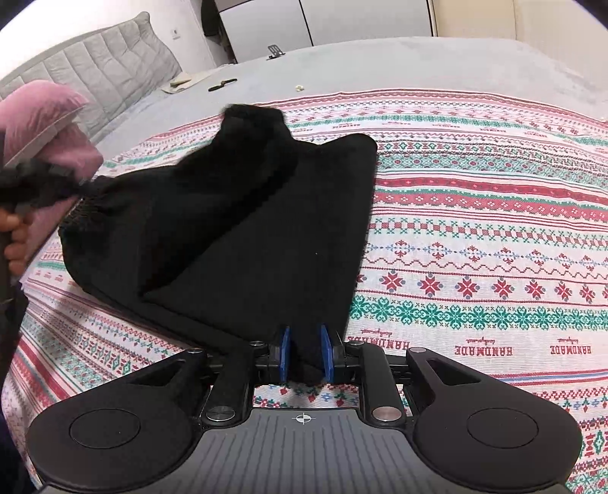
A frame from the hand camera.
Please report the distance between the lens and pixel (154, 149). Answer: 507 millimetres
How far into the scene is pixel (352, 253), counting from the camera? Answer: 181 millimetres
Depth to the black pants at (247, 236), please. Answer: 201 millimetres
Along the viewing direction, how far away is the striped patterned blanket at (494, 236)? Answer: 189 millimetres
